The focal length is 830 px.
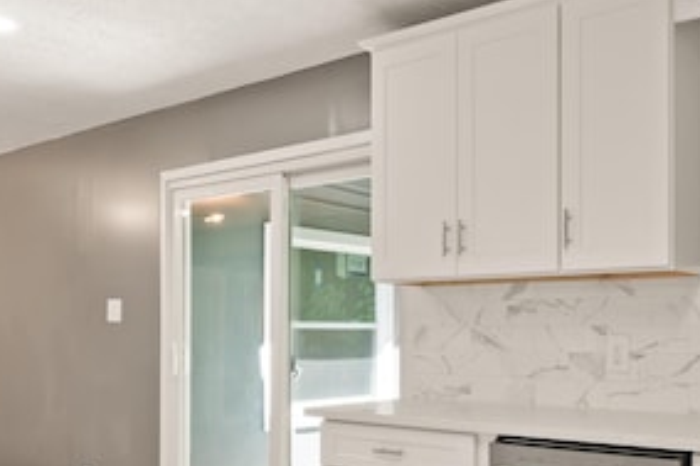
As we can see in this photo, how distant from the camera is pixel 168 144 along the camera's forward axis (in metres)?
5.03

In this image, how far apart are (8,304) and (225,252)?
7.56 ft

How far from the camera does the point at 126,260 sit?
5.24 metres

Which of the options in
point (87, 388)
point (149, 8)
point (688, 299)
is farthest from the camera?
point (87, 388)

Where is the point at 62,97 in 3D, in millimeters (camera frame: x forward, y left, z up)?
(4950, 1558, 730)

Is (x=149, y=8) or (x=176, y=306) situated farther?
(x=176, y=306)

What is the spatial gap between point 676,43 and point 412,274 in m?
1.28

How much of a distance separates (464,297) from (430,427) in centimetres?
81

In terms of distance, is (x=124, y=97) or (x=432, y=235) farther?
(x=124, y=97)

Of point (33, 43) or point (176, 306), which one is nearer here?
point (33, 43)

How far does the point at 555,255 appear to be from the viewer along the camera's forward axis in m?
2.81

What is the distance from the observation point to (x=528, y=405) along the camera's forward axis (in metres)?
3.13

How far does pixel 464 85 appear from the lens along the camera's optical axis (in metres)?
3.13

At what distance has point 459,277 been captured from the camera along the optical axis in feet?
10.2

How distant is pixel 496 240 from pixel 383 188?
603 mm

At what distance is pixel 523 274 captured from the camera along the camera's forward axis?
291cm

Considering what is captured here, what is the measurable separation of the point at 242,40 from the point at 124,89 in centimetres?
112

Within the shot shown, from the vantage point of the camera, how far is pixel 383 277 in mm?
3365

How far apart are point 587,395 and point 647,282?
1.58 feet

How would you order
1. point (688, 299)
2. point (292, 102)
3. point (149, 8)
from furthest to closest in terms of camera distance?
point (292, 102)
point (149, 8)
point (688, 299)

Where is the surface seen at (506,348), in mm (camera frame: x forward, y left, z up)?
(3257, -632, -466)

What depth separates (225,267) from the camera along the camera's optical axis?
472cm

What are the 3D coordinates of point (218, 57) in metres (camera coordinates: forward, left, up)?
(4.15, 0.60, 0.82)
